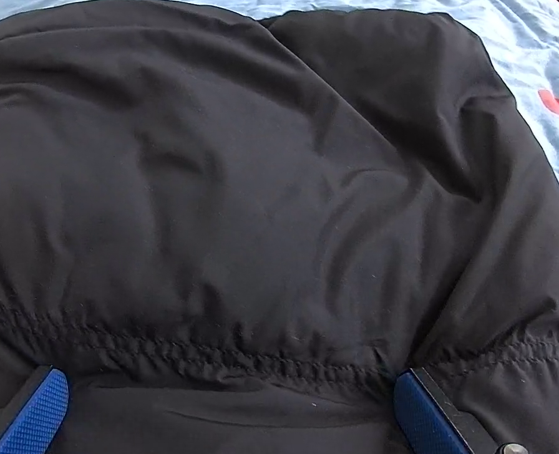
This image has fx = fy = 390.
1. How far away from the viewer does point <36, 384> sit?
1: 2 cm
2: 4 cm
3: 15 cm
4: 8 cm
4
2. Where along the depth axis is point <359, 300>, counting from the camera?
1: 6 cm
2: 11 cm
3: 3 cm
2
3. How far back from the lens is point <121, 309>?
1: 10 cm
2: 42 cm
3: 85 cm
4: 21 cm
1
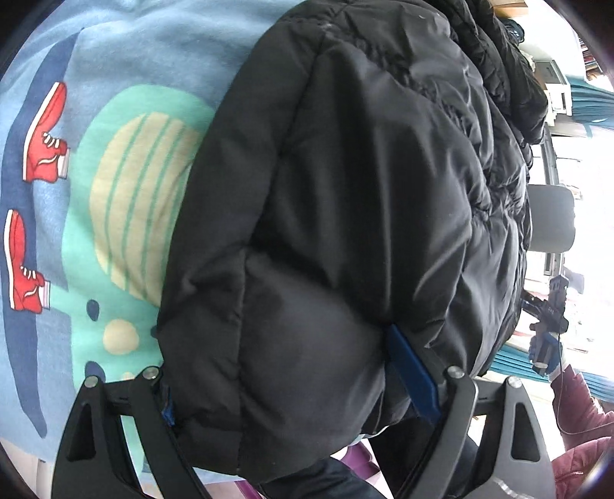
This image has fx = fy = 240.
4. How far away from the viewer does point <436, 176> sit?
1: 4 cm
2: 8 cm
2
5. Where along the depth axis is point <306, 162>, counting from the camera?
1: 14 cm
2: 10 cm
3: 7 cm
3
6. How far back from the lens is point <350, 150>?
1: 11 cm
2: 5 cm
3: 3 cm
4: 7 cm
4
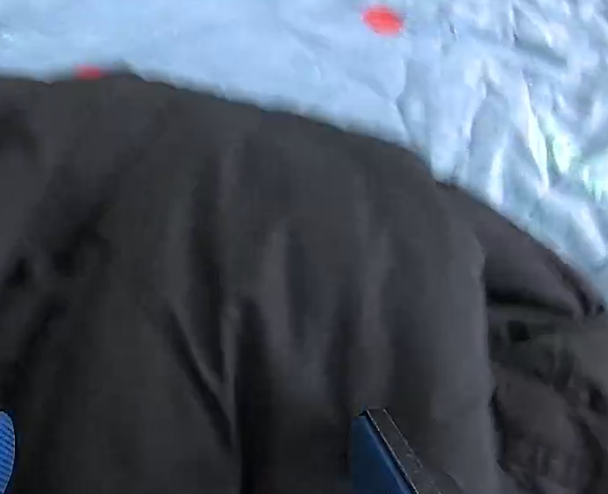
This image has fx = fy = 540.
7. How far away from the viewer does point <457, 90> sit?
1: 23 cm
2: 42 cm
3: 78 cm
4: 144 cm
2
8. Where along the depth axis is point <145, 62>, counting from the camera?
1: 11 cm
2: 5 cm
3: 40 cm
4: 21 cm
3
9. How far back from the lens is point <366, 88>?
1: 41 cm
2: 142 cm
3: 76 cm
1
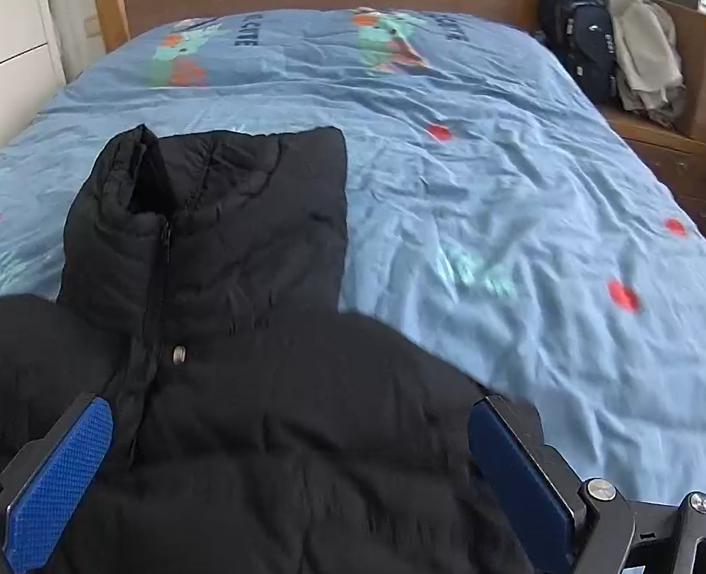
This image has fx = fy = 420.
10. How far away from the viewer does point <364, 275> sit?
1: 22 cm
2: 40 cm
2
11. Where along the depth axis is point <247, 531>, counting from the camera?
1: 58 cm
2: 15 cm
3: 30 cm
2
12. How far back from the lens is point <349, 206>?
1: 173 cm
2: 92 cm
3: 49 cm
3
